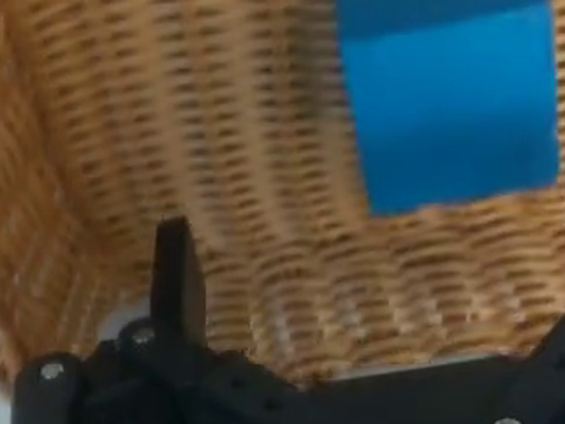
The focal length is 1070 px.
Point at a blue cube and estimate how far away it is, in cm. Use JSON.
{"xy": [446, 18], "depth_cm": 25.4}
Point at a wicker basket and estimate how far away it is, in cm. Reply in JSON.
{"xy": [62, 81], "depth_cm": 32.3}
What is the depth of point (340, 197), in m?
0.349
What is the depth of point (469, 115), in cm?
26.7
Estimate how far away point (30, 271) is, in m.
0.335
